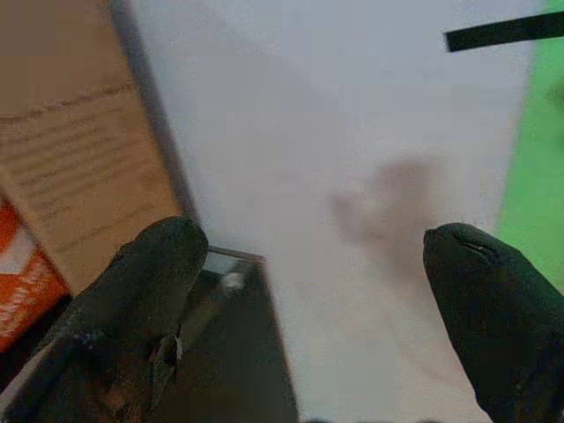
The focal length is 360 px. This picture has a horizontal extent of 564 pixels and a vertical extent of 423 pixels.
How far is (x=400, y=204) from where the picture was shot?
413 mm

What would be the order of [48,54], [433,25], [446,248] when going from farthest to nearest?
[48,54] > [433,25] > [446,248]

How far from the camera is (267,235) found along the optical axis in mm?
546

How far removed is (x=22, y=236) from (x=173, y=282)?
461 millimetres

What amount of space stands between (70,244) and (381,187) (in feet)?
1.198

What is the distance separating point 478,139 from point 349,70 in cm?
14.1

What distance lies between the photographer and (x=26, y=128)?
36.0 cm

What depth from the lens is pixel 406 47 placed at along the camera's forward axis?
1.071 ft

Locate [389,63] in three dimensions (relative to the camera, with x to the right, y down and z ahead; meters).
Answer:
(0.097, -0.139, 0.341)

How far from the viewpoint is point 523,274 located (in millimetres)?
71

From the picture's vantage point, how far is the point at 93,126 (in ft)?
1.320

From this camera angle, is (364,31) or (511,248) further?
(364,31)

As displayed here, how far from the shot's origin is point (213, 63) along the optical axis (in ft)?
1.399

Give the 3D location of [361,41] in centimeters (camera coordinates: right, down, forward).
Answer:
(7.2, -16.0, 34.1)

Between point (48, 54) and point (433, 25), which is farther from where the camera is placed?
point (48, 54)

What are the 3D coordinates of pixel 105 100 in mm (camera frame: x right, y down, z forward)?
(-205, -124, 405)

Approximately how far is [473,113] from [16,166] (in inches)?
17.60

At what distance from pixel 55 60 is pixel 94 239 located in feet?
0.656

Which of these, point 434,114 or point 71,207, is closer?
point 434,114

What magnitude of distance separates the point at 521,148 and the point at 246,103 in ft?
0.963

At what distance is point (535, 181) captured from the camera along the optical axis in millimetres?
331

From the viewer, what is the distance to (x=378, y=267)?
0.479 metres

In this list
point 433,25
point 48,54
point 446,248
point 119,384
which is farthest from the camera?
point 48,54
